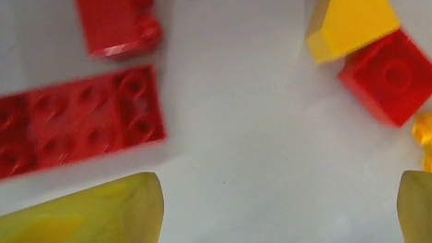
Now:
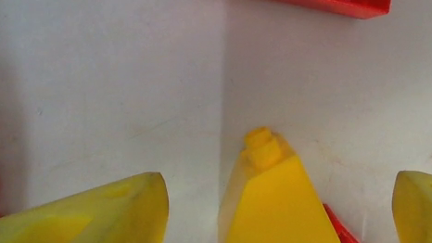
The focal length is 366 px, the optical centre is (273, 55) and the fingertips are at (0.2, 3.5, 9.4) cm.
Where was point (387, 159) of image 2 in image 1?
[425, 10]
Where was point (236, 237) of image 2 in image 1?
[332, 12]
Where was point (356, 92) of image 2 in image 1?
out of view
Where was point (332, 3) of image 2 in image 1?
out of view
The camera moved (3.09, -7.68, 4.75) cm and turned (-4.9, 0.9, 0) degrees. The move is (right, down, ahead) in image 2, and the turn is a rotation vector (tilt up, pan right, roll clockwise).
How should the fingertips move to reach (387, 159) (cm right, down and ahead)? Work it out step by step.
Same point in image 1: (425, 10)
Lens distortion: small
Without the rotation = (425, 10) rotated by (4.9, -0.9, 0) degrees = (420, -22)
Shift in y = -22 − 159 = -181 px
Pixels from centre = -22 − 55 = -77 px
Depth = (focal length × move down − pixels from centre × move ahead) ÷ shift = (366 × (-7.68) − (-77) × 4.75) ÷ (-181) = (-2810.88 − (-365.75)) ÷ (-181) = -2445.13 ÷ (-181) = 13.5 cm
Right of the camera = (x − centre x) × depth ÷ focal length = (387 − 273) × 13.5 ÷ 366 = 4.2 cm
Down from the camera = (y − centre y) × depth ÷ focal length = (159 − 55) × 13.5 ÷ 366 = 3.8 cm
Offset = (right, down, depth) − fingertips = (4.2, 3.8, 13.5) − (0.2, 3.5, 9.4) = (4.0, 0.3, 4.1) cm
Between the fingers? no
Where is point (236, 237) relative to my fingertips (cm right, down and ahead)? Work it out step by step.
Same point in image 1: (332, 12)
Lens distortion: small
Without the rotation = (332, 12) rotated by (4.9, -0.9, 0) degrees = (327, -20)
Shift in y = -20 − 237 = -257 px
Pixels from centre = -20 − 55 = -75 px
Depth = (focal length × move down − pixels from centre × move ahead) ÷ shift = (366 × (-7.68) − (-75) × 4.75) ÷ (-257) = (-2810.88 − (-356.25)) ÷ (-257) = -2454.63 ÷ (-257) = 9.6 cm
Right of the camera = (x − centre x) × depth ÷ focal length = (236 − 273) × 9.6 ÷ 366 = -1.0 cm
Down from the camera = (y − centre y) × depth ÷ focal length = (237 − 55) × 9.6 ÷ 366 = 4.8 cm
Offset = (right, down, depth) − fingertips = (-1.0, 4.8, 9.6) − (0.2, 3.5, 9.4) = (-1.2, 1.3, 0.2) cm
Between the fingers? maybe
